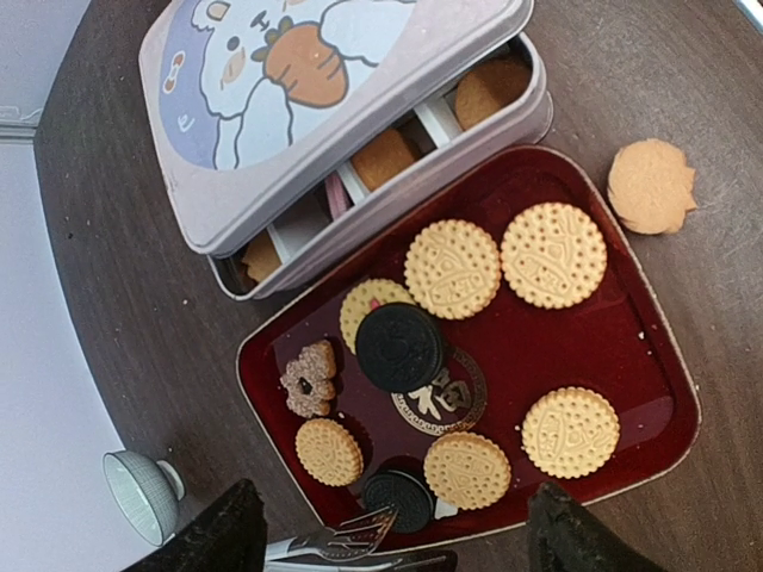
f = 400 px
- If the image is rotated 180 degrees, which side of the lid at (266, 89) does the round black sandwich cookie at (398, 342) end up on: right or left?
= left
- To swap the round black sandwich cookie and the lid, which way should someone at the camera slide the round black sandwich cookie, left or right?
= left
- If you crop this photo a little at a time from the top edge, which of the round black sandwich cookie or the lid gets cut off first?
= the lid
